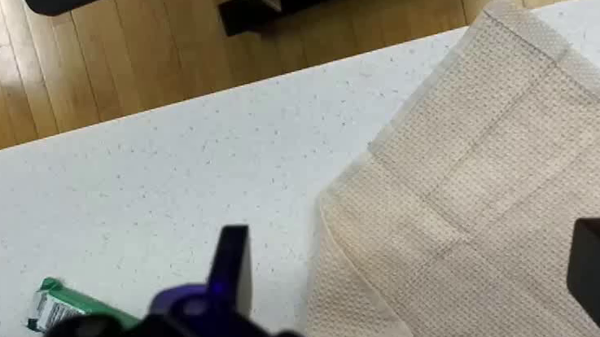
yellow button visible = No.
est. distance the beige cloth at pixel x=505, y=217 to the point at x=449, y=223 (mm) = 42
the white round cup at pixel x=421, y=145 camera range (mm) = No white round cup in view.
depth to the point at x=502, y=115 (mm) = 444
